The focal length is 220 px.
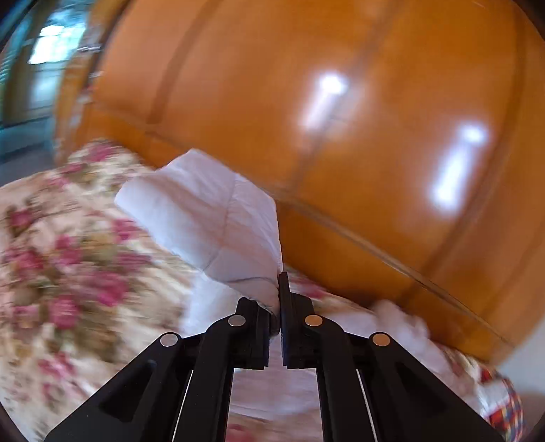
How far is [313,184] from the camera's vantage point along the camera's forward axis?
438 mm

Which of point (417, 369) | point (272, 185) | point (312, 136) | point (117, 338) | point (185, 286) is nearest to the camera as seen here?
point (417, 369)

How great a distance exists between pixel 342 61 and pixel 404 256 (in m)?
0.449

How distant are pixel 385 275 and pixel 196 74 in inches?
25.83

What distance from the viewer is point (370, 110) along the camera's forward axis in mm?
359

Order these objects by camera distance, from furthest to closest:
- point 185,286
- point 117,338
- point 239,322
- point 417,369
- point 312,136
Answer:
point 312,136 → point 185,286 → point 117,338 → point 239,322 → point 417,369

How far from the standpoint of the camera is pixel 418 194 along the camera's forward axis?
386 mm

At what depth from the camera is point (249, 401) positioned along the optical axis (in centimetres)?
19.8

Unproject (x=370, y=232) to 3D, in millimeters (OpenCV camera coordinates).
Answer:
(213, 24, 440)

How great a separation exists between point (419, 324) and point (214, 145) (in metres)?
0.636

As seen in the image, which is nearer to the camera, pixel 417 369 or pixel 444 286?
pixel 417 369

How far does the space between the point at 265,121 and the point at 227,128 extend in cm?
8.5

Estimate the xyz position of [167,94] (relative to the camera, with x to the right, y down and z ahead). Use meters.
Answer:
(-0.264, -0.320, 0.436)

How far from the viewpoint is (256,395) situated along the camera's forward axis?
0.688ft

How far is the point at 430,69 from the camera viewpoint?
0.285m

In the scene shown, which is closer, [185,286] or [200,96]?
[185,286]

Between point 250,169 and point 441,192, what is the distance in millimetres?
425

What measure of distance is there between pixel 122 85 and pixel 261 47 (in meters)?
0.446

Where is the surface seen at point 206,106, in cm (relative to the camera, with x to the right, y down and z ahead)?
(-14.8, -26.0, 42.8)

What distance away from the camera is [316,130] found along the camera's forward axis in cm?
39.9

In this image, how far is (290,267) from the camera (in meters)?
0.460

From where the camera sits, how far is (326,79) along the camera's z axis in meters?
0.358
